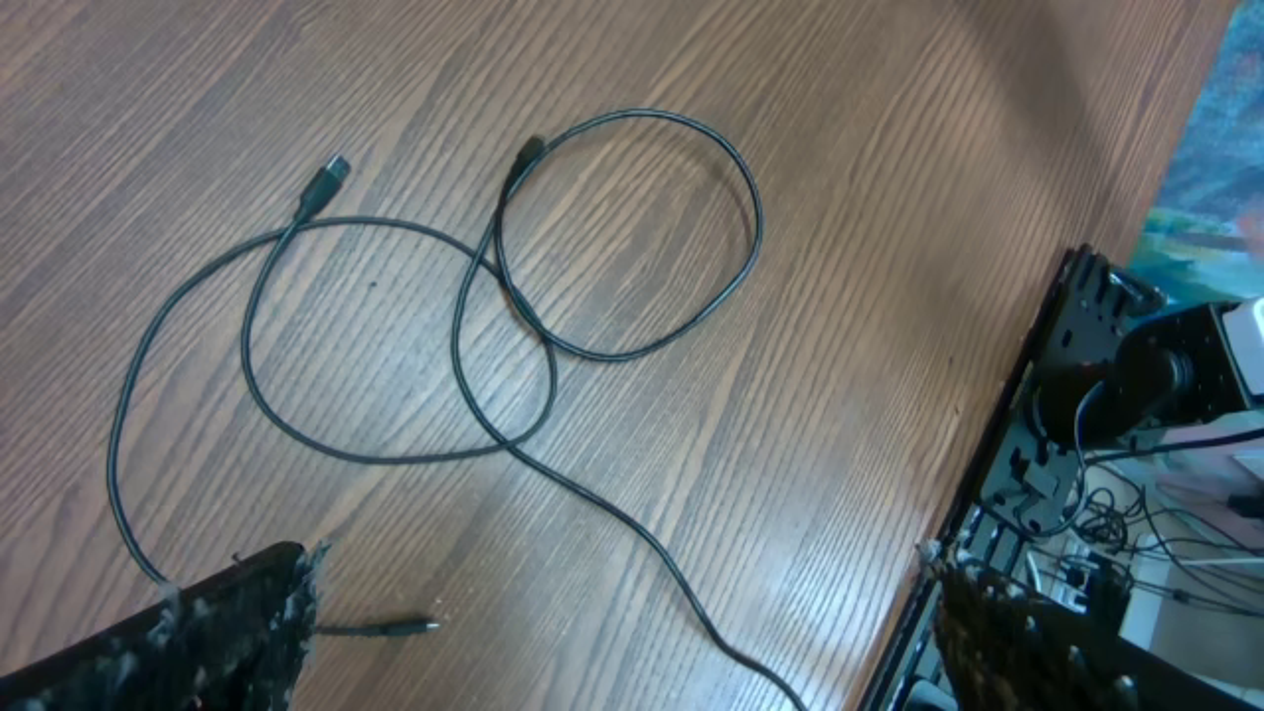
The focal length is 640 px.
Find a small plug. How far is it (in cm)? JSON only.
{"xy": [322, 188], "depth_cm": 40.3}
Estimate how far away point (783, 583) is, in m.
0.446
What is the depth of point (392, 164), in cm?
42.1
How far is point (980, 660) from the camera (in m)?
0.084
